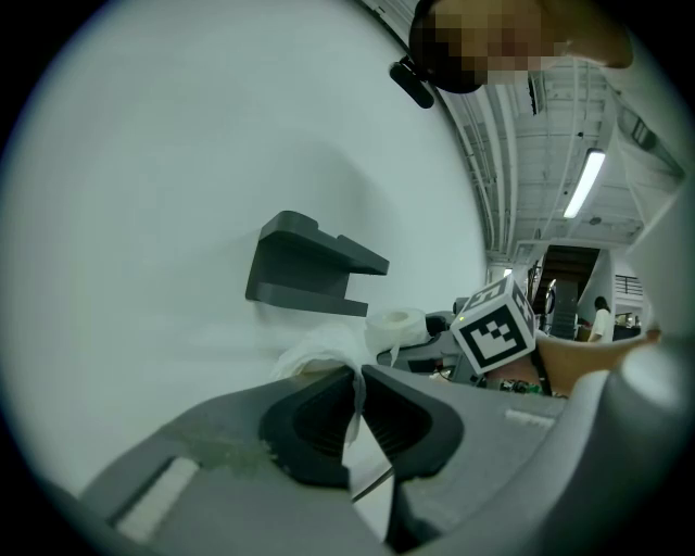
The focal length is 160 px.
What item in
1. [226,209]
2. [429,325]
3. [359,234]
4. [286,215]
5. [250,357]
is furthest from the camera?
[359,234]

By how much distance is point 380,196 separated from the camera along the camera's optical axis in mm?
359

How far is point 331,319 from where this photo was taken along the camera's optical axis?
0.293m

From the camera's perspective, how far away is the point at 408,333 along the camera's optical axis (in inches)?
7.98

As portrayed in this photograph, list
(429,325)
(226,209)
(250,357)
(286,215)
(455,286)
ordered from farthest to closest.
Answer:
(455,286)
(429,325)
(250,357)
(226,209)
(286,215)

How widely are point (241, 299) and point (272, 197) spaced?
0.472 feet

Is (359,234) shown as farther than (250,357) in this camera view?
Yes

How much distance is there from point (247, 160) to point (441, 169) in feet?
2.881

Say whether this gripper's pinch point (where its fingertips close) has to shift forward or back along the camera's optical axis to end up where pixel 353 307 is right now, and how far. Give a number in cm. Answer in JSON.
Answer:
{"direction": "forward", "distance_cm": 10.7}

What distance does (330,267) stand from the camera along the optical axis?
28.1 centimetres

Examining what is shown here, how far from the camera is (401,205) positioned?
421 millimetres

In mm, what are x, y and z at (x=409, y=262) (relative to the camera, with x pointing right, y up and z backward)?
(181, 48, -472)

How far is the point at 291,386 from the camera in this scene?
0.207 feet

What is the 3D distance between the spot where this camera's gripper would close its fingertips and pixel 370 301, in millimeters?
256

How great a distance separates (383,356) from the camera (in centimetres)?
20.7

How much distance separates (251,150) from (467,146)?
175.5cm

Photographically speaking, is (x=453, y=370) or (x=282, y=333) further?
(x=282, y=333)

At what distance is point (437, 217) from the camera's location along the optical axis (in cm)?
62.4

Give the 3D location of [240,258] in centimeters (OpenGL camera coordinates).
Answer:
(-13.8, 2.5, -18.6)

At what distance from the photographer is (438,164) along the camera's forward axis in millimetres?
650

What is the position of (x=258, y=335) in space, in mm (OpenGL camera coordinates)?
(-127, -80, -207)

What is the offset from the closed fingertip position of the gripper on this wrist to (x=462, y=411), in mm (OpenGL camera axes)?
(32, 6, 68)

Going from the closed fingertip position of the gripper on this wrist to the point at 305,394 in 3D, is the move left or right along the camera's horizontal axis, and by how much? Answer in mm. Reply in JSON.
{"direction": "left", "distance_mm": 25}

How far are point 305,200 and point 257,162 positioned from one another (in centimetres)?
8.9

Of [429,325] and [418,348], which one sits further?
[429,325]

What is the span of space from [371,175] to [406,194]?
161 millimetres

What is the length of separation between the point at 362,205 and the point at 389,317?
22.6 centimetres
